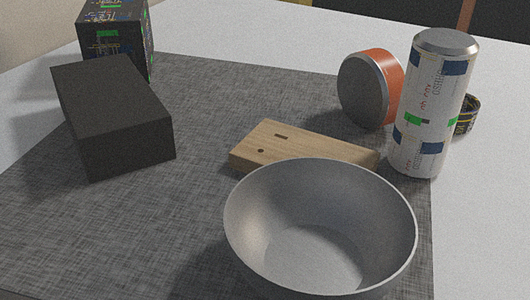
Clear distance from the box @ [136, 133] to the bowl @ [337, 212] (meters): 0.117 m
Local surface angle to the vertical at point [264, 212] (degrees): 42 degrees
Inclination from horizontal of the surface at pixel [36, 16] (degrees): 90 degrees
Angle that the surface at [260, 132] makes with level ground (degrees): 0 degrees
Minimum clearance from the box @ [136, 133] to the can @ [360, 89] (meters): 0.197 m
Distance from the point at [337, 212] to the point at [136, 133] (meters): 0.196 m
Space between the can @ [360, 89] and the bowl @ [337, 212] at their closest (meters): 0.117 m
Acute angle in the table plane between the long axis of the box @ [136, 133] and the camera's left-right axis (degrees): 61 degrees
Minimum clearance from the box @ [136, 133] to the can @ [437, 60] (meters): 0.212 m
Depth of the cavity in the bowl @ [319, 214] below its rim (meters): 0.049 m
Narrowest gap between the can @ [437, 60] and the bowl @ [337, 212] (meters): 0.077 m
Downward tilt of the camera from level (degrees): 36 degrees
